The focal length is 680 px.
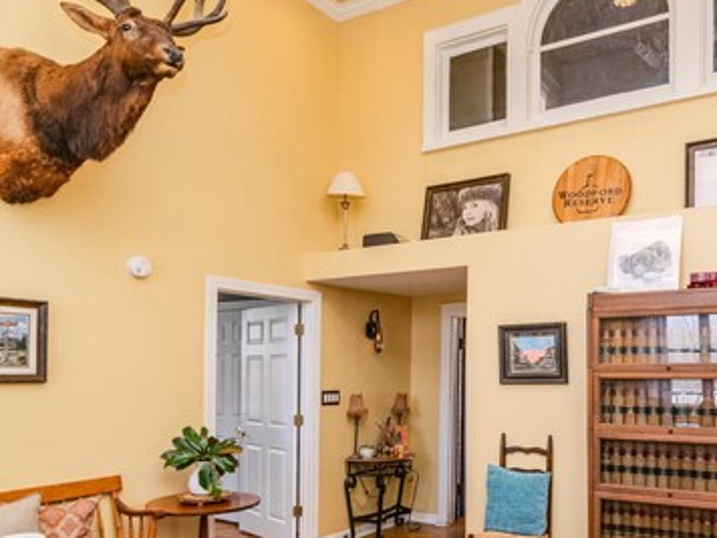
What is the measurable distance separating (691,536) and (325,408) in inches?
122

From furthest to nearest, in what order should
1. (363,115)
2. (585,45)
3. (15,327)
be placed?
(363,115) → (585,45) → (15,327)

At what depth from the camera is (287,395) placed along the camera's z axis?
18.8ft

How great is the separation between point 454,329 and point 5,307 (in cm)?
376

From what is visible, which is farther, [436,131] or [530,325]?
[436,131]

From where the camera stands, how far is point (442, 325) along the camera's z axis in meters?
6.43

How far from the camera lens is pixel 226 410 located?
22.2 feet

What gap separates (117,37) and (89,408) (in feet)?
6.74

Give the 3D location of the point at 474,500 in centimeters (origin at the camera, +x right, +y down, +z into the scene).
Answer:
(78, 156, 447)

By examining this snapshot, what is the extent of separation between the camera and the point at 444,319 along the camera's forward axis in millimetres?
6419

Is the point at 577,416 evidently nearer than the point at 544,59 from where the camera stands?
Yes

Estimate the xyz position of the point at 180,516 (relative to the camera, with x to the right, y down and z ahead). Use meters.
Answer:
(-1.09, 1.54, 4.34)

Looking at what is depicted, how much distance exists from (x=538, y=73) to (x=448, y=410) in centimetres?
310

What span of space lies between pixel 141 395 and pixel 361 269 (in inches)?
72.0

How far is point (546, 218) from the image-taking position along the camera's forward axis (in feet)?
16.5

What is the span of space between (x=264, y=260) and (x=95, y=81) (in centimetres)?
195

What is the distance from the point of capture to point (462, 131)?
5.58 metres

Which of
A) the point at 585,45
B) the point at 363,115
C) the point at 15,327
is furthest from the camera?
the point at 363,115

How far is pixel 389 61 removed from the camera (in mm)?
6012

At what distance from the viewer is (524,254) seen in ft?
14.5

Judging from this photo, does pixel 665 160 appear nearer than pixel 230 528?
Yes

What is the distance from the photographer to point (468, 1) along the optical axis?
18.6 ft

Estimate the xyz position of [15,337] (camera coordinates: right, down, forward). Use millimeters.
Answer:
(-1786, 372, 3874)
